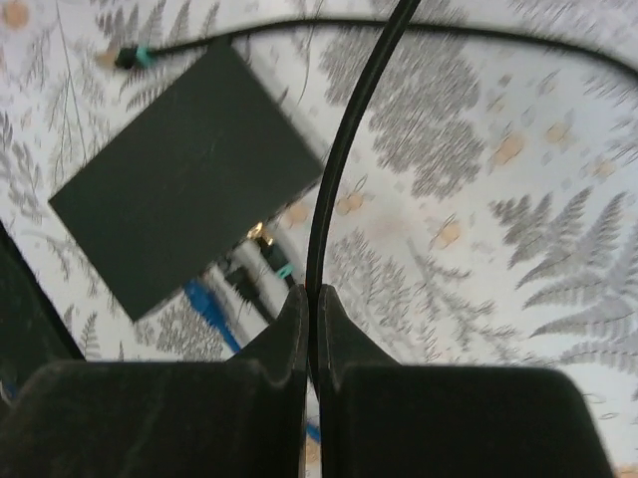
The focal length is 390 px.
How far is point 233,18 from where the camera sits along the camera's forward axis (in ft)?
0.809

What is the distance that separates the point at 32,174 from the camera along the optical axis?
0.929 feet

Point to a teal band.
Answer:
[147,56]

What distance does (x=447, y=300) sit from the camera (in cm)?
23.9

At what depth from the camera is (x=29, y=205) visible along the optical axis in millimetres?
286

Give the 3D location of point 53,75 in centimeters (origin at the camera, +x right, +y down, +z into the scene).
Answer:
(-18.8, -11.9, 27.3)

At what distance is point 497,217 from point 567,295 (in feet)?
0.199

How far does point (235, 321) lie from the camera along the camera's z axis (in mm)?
265

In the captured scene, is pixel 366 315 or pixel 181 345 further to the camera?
pixel 181 345

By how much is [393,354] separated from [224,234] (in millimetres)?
129

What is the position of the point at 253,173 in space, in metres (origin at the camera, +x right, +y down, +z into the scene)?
(-0.038, -0.040, 0.227)

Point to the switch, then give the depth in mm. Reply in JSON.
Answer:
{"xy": [180, 190], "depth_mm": 236}

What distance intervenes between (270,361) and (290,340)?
0.014m

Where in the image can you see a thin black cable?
(334, 179)

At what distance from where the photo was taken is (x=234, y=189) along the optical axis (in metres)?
0.230

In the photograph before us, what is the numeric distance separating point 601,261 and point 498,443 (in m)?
0.242

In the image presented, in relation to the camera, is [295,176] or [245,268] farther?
[245,268]

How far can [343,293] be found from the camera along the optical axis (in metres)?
0.250

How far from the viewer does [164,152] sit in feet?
0.773

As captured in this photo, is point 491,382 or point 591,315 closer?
point 491,382
